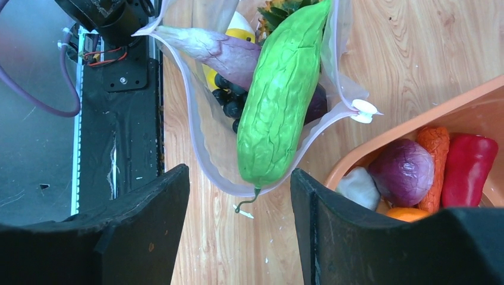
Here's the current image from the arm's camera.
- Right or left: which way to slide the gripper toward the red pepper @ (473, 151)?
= right
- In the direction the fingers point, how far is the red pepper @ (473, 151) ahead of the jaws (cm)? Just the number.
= 9.8
